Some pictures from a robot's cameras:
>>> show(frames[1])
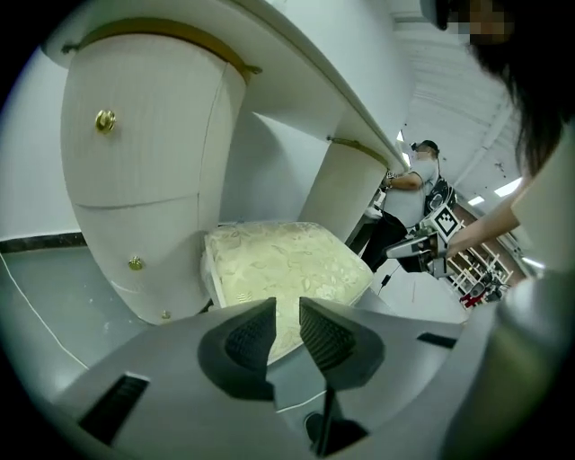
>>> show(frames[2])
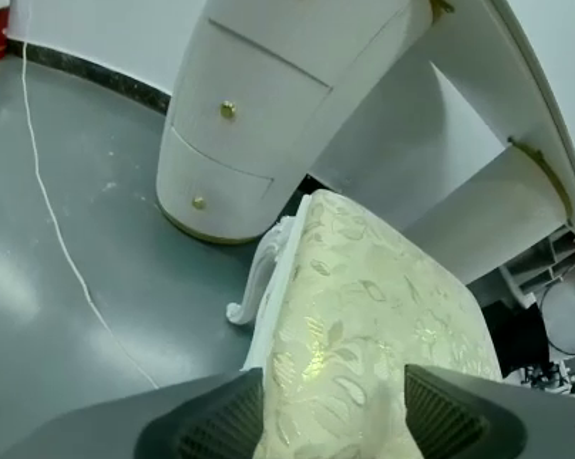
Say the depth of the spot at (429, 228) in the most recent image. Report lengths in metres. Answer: 0.564 m
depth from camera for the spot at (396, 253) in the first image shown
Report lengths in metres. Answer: 0.252 m
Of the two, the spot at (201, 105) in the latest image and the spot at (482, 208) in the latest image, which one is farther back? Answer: The spot at (482, 208) in the latest image
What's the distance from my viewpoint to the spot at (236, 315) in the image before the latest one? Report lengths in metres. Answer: 0.074 m
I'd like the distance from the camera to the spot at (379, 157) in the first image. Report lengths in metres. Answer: 0.415 m
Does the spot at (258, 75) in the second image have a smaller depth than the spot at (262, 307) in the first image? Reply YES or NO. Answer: NO
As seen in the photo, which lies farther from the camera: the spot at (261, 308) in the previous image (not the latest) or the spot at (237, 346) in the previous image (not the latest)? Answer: The spot at (261, 308) in the previous image (not the latest)
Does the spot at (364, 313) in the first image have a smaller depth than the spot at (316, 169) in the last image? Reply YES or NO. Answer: YES
